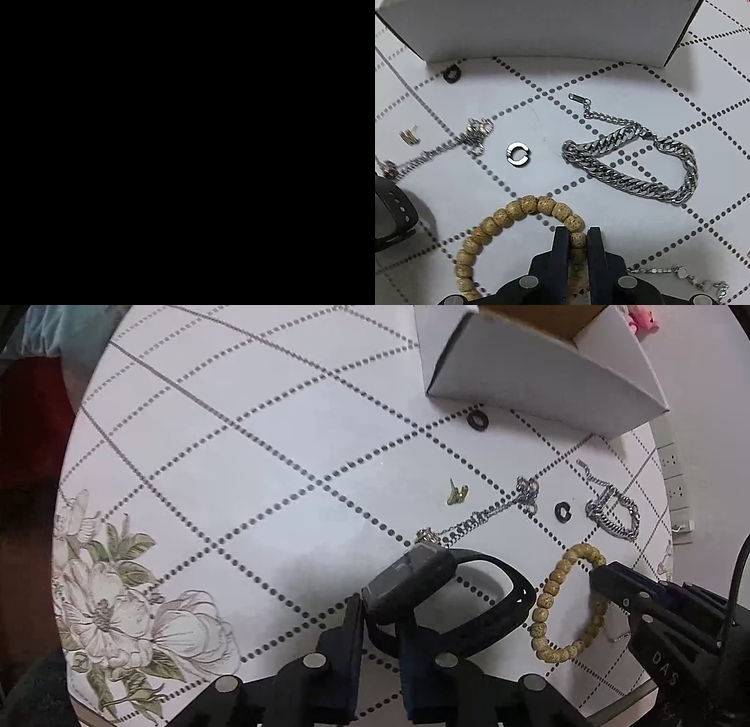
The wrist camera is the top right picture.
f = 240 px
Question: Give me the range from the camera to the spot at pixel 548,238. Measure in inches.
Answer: roughly 5 in

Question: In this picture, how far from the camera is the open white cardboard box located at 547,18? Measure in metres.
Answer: roughly 0.12 m

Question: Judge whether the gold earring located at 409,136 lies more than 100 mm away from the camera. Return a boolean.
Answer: true

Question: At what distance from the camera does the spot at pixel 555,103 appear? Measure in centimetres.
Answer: roughly 15 cm

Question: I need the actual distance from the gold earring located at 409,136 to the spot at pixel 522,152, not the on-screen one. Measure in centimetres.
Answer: roughly 9 cm

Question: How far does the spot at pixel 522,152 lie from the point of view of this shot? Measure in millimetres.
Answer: roughly 140 mm

